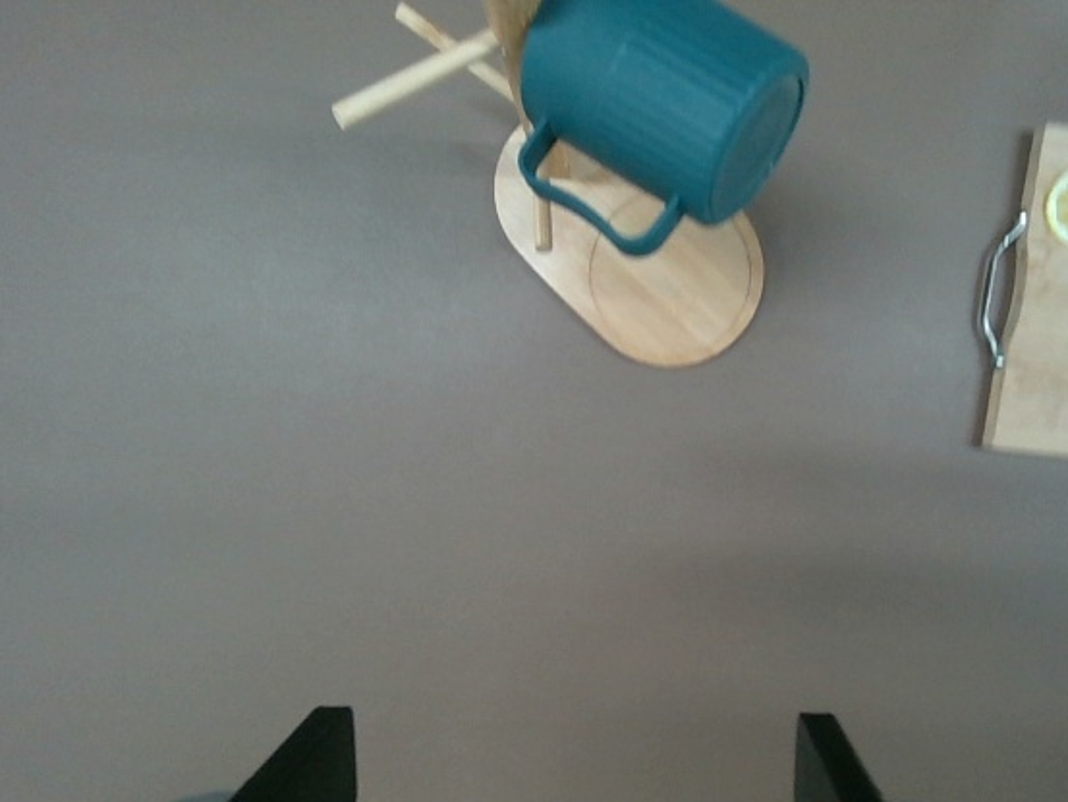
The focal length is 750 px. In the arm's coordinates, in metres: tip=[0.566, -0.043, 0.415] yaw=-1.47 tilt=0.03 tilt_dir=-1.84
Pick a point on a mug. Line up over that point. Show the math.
Mug: pixel (680, 95)
Spot straight below the gripper: (595, 499)
Error right in the image ≈ 0.040 m
Error up in the image ≈ 0.191 m
Image right, in the arm's axes = (cos(yaw), sin(yaw)) = (cos(-1.47), sin(-1.47)) = (0.101, -0.995)
Image up, in the arm's axes = (-sin(yaw), cos(yaw)) = (0.995, 0.101)
Move = error right × image right + error up × image up = 0.040 × (0.101, -0.995) + 0.191 × (0.995, 0.101) = (0.194, -0.021) m
Target = tip + move = (0.566, -0.043) + (0.194, -0.021) = (0.760, -0.064) m
Distance to move = √(0.194² + (-0.021)²) = 0.195 m
Lined up before the move (within 0.02 m)? 0.195 ≥ 0.02, so no
